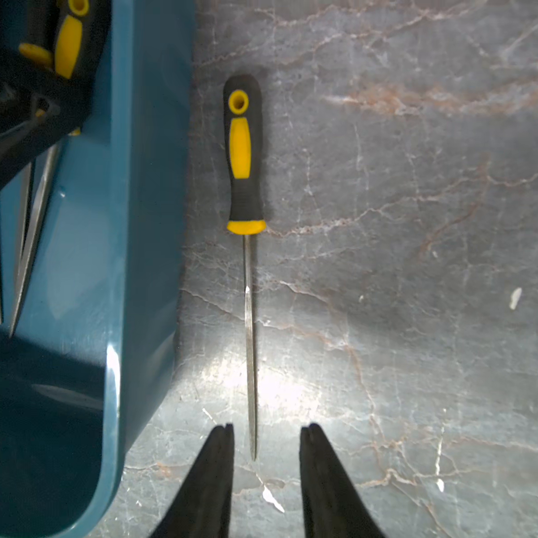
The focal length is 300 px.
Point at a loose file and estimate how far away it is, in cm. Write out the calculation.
Position in the image: (244, 153)
Edges: (241, 74), (254, 459)
Size in the image = √((254 - 241)² + (459 - 74)²) = 385 px
True size ≈ 17.4 cm
Distance from the camera = focal length · true size / size in the image = 300 · 17.4 / 385 = 13.6 cm
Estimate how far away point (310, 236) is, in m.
0.140
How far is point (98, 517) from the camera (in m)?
0.099
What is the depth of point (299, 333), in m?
0.147
